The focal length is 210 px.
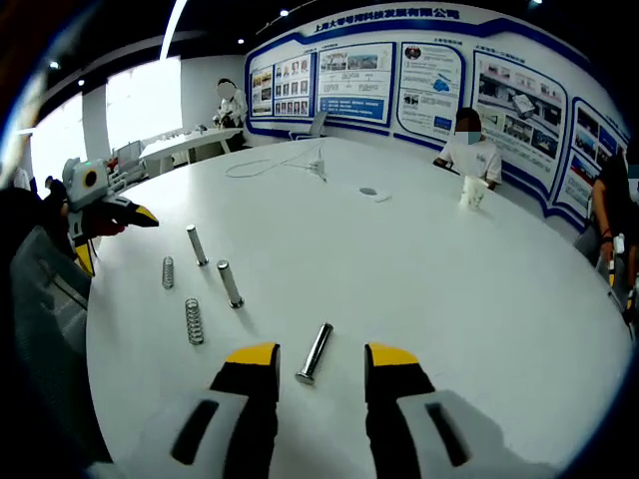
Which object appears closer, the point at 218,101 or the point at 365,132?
the point at 365,132

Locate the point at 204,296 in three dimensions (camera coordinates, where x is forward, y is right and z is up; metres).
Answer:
(0.211, -0.138, -0.059)

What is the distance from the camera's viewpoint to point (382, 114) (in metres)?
1.927

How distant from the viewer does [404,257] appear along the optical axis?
284mm

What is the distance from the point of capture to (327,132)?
260.6 cm

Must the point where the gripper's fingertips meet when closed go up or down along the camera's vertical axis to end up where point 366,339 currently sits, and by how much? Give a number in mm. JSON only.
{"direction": "down", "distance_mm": 27}

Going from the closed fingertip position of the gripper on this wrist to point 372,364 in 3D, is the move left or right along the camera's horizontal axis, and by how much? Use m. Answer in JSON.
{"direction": "right", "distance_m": 0.019}

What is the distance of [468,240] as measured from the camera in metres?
0.330

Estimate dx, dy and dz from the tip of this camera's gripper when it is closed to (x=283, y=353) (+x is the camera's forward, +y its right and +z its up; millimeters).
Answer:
(43, -40, -35)

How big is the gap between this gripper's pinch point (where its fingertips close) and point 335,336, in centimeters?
6.6

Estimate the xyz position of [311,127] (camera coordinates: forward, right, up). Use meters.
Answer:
(2.564, -0.169, 1.640)

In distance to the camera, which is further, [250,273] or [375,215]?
[375,215]

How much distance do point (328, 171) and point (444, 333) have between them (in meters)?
0.516

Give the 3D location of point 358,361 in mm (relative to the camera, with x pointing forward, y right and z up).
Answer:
(165, 32, -103)

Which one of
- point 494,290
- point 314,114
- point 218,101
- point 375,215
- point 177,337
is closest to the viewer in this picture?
point 177,337

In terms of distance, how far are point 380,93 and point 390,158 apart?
1672 mm

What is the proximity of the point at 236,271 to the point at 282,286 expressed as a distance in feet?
0.216

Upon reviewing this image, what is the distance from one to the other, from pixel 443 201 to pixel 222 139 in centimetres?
219.6

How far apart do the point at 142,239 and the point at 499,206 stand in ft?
3.209

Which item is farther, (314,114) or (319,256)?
(314,114)

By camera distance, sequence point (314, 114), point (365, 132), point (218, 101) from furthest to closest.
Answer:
point (218, 101) → point (314, 114) → point (365, 132)

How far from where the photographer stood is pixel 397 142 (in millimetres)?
1990

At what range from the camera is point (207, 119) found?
332.0 cm

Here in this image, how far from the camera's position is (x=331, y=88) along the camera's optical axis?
2.185 m

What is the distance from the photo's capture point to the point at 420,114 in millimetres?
1629

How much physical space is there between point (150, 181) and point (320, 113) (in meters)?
2.442

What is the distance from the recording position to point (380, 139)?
83.36 inches
